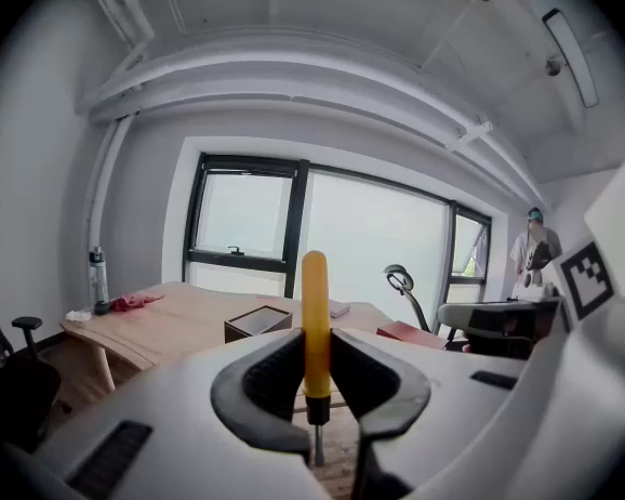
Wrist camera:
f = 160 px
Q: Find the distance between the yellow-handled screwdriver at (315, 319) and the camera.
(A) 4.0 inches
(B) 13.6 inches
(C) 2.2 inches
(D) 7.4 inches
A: A
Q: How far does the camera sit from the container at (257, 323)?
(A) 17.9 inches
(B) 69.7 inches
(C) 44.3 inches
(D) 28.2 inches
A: A
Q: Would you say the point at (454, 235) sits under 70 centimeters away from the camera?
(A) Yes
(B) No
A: B
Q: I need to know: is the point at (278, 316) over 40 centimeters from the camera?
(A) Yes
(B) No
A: A
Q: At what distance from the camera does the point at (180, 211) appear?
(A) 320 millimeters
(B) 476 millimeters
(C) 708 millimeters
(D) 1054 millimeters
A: D
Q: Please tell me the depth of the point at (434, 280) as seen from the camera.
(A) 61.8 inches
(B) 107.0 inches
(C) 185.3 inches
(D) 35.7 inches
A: A
